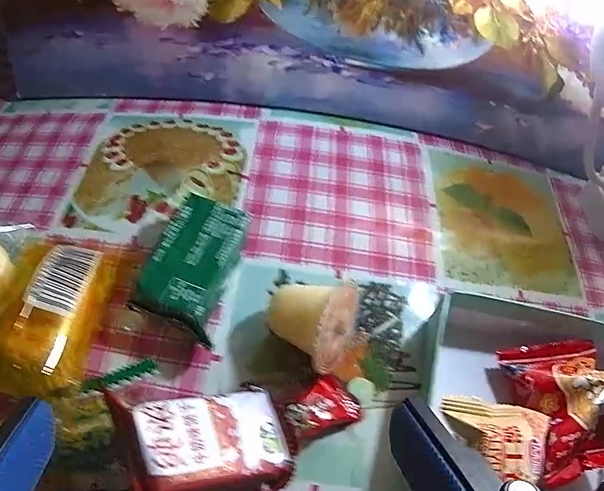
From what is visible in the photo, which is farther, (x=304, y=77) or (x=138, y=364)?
(x=304, y=77)

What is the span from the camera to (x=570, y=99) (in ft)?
0.963

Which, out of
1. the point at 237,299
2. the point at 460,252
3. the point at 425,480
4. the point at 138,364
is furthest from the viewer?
the point at 460,252

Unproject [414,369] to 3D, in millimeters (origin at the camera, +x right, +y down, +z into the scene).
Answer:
(63, 65, 225)

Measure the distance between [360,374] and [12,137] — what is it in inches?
12.77

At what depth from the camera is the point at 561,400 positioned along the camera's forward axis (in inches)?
7.35

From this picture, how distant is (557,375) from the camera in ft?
0.631

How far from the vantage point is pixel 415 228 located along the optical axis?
27.7 cm

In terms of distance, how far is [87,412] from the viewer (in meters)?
0.169

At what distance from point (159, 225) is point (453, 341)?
188 mm

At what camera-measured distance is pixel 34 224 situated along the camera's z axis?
0.249 m

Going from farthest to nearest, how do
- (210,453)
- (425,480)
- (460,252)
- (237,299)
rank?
(460,252) > (237,299) > (210,453) > (425,480)

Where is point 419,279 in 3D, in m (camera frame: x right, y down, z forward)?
(0.071, 0.019, 0.256)

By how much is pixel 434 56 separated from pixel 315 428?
263 mm

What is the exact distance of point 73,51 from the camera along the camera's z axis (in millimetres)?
300

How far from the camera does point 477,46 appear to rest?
0.281m

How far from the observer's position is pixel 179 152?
295mm

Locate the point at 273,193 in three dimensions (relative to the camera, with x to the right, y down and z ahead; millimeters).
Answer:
(-18, -33, 280)

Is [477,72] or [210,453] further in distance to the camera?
[477,72]

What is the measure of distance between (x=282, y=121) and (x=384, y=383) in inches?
8.10

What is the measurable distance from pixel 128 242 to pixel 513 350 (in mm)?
235

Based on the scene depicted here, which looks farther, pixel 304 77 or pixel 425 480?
pixel 304 77

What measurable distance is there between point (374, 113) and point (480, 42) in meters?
0.103
